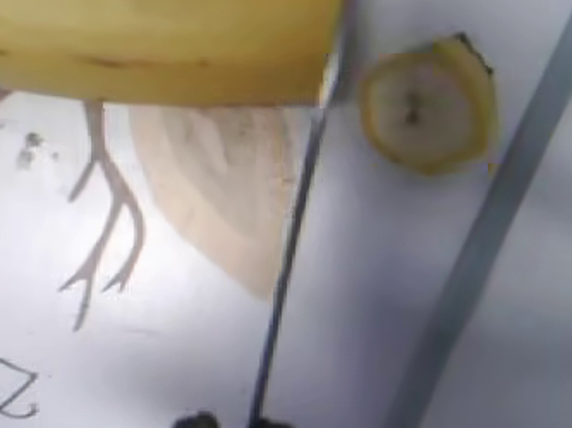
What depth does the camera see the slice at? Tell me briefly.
Looking through the camera, the slice is about 21.1 centimetres away.
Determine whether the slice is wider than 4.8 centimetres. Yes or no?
no
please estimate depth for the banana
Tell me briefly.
The estimated depth of the banana from the camera is 17.5 centimetres.
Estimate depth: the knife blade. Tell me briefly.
The knife blade sits 21.8 centimetres from the camera.
